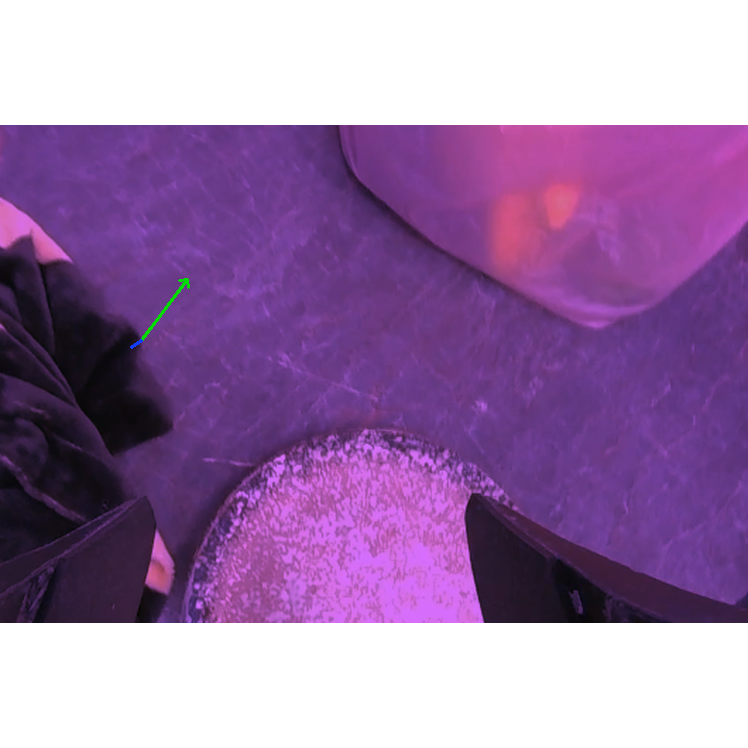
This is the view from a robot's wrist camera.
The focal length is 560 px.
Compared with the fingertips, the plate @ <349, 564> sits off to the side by 27 mm right.
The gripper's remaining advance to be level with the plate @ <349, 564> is 103 mm.
